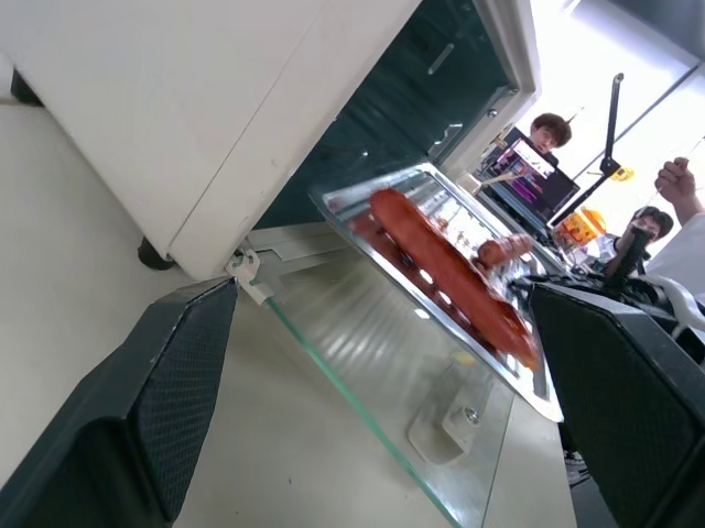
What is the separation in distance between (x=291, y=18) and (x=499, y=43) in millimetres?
212

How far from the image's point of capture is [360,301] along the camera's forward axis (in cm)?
34.8

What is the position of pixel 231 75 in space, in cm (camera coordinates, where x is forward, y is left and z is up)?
(15.4, 4.3, 6.8)

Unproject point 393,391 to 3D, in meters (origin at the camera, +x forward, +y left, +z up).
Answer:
(0.298, -0.029, -0.086)

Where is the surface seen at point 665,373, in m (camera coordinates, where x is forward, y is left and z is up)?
(0.063, -0.047, -0.016)

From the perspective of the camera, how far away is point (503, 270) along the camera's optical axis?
29.7cm

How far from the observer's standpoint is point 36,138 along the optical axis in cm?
23.4

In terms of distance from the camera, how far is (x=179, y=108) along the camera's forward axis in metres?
0.166

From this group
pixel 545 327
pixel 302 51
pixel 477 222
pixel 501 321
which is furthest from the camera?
pixel 477 222

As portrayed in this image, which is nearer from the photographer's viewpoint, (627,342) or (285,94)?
(627,342)

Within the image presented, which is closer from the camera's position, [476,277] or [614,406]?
[614,406]

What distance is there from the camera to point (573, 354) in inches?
3.32

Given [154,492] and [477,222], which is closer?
[154,492]

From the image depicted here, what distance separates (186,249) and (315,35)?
0.099m

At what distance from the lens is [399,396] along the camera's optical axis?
0.298 meters

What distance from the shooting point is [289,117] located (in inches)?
5.91

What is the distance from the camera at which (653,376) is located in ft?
0.210

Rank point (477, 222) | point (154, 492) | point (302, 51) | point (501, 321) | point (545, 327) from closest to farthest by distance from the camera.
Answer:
1. point (154, 492)
2. point (545, 327)
3. point (302, 51)
4. point (501, 321)
5. point (477, 222)

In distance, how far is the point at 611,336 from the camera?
0.073 metres

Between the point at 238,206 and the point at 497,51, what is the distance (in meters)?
0.254

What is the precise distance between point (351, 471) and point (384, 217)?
0.136 meters

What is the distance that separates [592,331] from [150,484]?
0.078m

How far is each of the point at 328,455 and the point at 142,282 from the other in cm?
12.9
